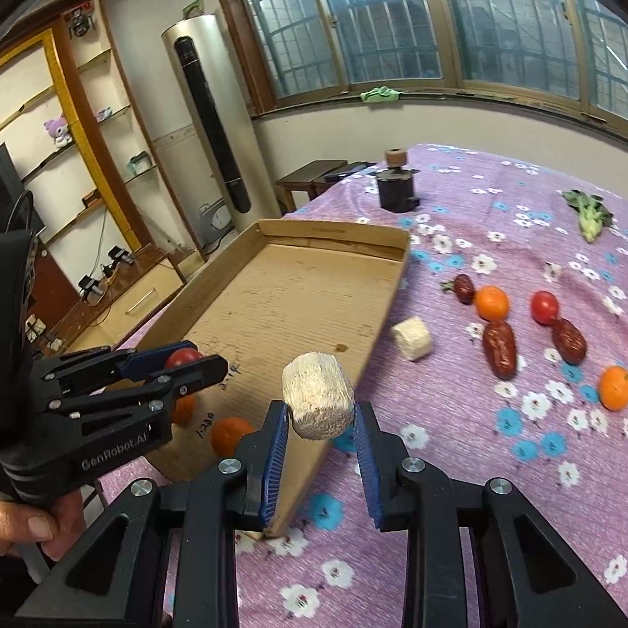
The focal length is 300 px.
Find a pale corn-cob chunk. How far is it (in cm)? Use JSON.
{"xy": [318, 396], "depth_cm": 11.3}
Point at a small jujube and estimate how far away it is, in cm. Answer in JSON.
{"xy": [464, 288], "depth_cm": 25.2}
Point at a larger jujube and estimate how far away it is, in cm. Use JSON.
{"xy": [569, 341], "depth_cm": 18.0}
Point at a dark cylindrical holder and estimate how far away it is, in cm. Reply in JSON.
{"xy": [396, 189], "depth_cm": 37.9}
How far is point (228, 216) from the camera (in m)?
2.152
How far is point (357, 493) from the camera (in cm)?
17.3
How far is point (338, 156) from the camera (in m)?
1.541
